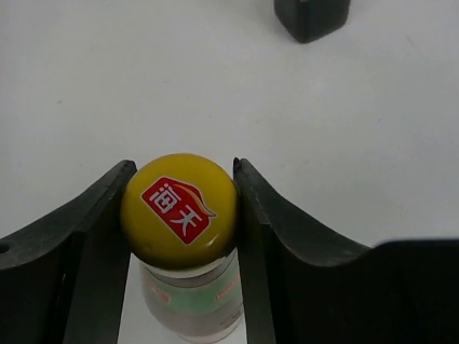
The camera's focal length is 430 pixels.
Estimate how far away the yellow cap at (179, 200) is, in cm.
12.2
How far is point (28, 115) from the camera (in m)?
0.39
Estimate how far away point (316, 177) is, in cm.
31.9
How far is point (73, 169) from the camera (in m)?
0.36
